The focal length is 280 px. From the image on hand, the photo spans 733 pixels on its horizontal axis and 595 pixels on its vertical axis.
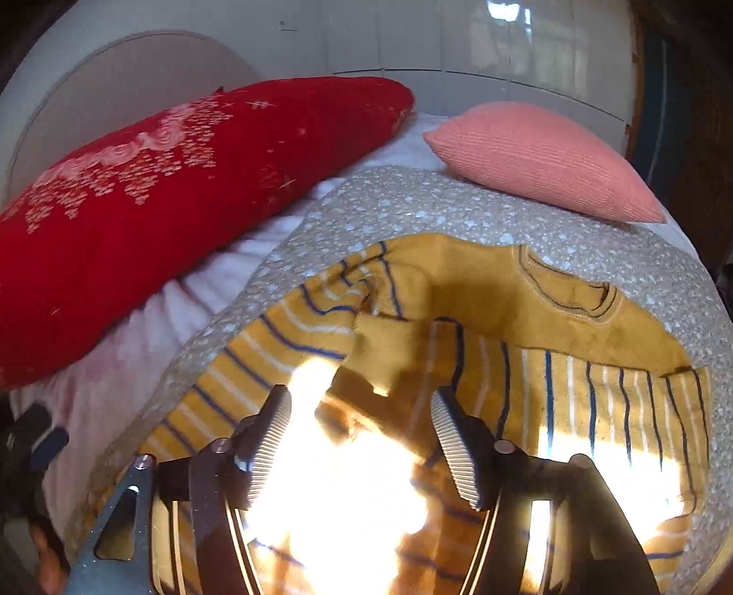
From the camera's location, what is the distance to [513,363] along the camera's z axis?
0.20 metres

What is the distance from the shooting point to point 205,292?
29.1 centimetres

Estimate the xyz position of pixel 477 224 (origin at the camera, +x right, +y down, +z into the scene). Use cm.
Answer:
(14.3, -9.6, 33.9)

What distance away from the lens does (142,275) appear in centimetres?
25.6

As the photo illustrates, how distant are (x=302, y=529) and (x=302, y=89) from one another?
1.918 feet

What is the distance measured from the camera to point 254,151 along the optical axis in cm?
30.5

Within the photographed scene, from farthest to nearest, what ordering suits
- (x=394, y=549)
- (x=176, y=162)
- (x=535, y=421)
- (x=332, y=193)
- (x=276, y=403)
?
(x=332, y=193) → (x=176, y=162) → (x=535, y=421) → (x=394, y=549) → (x=276, y=403)

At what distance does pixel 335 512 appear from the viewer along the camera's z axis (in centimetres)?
13.7

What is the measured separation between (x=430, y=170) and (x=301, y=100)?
0.907 ft

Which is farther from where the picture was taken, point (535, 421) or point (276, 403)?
point (535, 421)

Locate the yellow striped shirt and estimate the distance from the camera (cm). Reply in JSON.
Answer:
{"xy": [574, 385], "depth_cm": 17.3}

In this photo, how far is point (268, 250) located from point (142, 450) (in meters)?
0.27

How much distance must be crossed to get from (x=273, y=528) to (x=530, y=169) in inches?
19.48

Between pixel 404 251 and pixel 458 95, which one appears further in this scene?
pixel 458 95

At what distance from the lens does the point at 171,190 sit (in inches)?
9.40

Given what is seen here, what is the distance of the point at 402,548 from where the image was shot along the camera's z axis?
117 millimetres

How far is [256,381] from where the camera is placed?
7.86 inches

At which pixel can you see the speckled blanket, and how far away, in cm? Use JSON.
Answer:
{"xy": [413, 206], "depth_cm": 37.3}

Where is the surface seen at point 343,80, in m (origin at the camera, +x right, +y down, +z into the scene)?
(-0.051, -0.531, 0.539)
